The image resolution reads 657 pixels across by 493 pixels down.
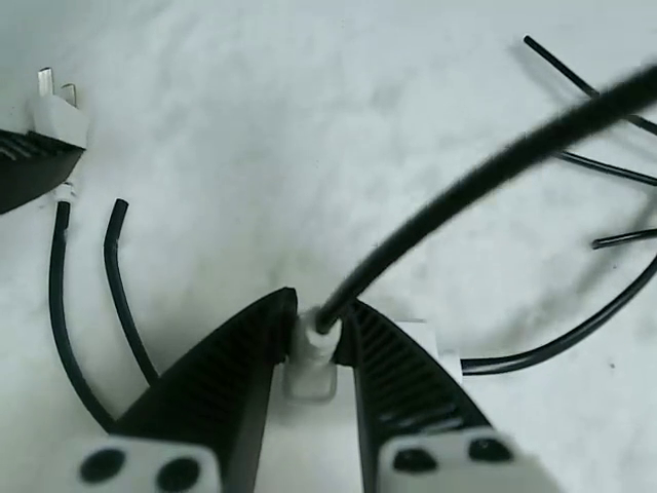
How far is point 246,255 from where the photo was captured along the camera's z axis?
0.174 metres

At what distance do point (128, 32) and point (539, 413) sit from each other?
233 mm

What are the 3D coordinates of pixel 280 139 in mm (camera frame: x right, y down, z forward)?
(-25, -45, 195)

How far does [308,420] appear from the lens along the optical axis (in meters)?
0.153

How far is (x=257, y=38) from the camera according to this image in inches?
8.50

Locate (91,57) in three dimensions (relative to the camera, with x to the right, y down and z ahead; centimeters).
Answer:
(-11.1, -8.5, 20.9)

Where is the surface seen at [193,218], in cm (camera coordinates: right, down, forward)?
(-5.7, -1.1, 17.9)

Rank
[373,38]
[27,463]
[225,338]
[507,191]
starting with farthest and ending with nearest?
[373,38] > [507,191] > [27,463] > [225,338]

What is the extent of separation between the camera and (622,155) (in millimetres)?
195

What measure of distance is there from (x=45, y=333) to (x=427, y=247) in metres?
0.140

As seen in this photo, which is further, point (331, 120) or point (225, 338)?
point (331, 120)

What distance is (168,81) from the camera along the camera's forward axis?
0.204 meters

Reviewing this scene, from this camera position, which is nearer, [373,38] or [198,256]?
[198,256]

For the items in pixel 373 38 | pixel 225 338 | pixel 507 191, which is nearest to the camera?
pixel 225 338

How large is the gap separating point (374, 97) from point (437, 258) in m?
0.079

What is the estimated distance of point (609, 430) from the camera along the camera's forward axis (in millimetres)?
154

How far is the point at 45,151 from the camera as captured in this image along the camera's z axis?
0.171 metres

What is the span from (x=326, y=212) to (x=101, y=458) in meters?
0.124

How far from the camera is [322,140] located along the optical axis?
0.196m

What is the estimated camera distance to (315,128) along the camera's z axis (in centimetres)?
19.8

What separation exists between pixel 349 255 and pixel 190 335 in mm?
64

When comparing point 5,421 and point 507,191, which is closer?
point 5,421

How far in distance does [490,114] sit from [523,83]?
25mm
